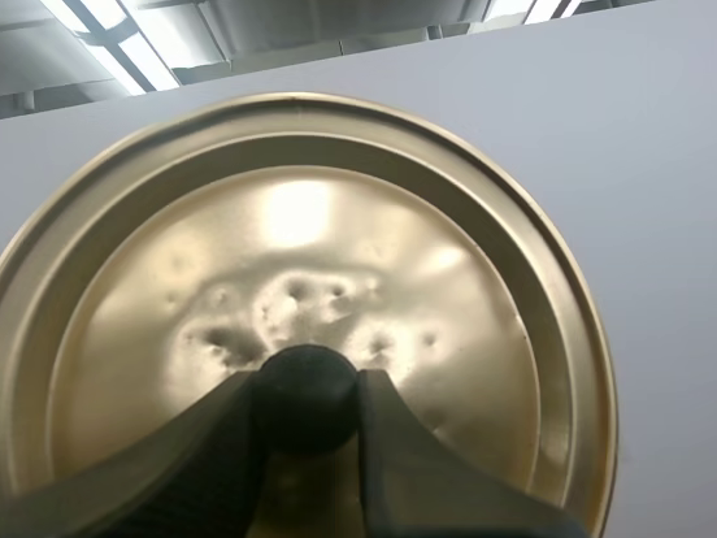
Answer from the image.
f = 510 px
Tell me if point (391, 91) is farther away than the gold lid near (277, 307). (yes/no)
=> yes
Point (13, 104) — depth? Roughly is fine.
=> 229 cm.
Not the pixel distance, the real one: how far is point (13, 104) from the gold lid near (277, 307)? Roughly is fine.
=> It comes to 274 cm.
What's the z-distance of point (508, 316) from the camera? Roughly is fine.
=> Its depth is about 16 cm.
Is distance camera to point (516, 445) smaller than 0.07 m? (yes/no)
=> no
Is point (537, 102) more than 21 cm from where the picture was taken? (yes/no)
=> yes
